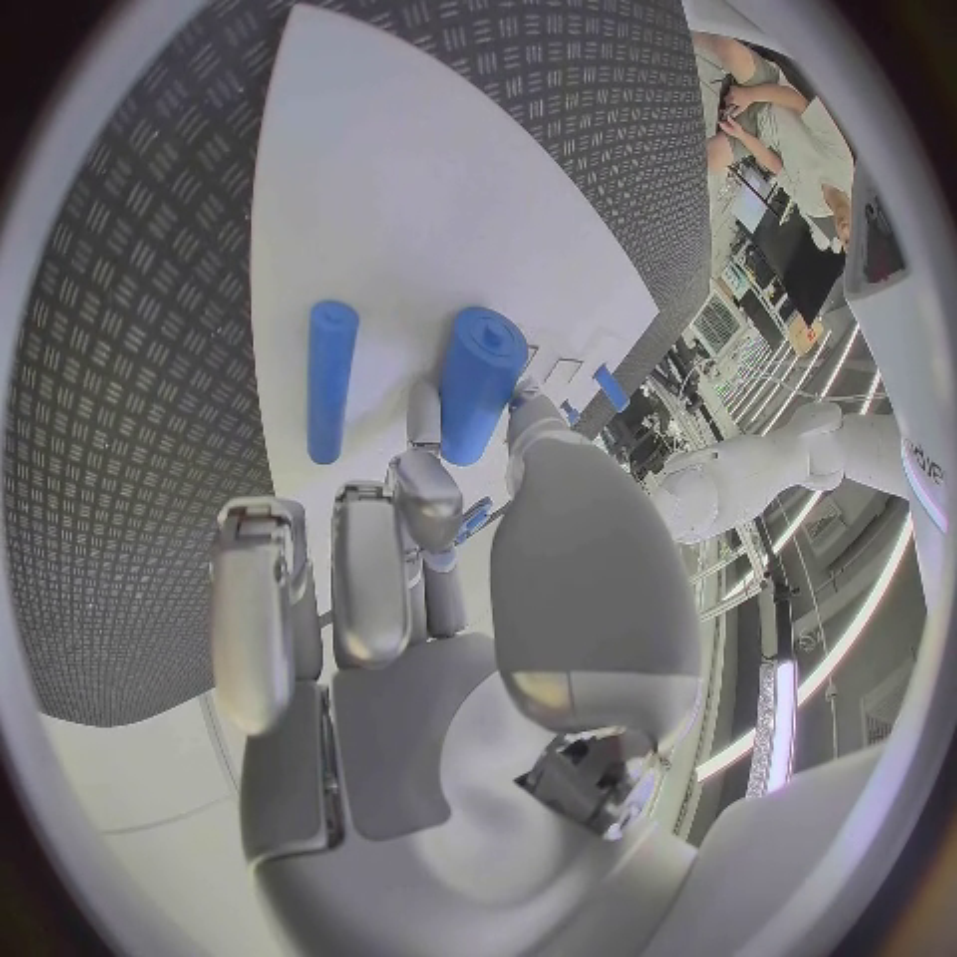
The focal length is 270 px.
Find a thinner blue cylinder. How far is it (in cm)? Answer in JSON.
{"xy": [329, 381], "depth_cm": 7.6}
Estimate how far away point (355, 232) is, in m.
0.061
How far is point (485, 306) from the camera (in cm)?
11.5
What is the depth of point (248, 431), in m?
0.085
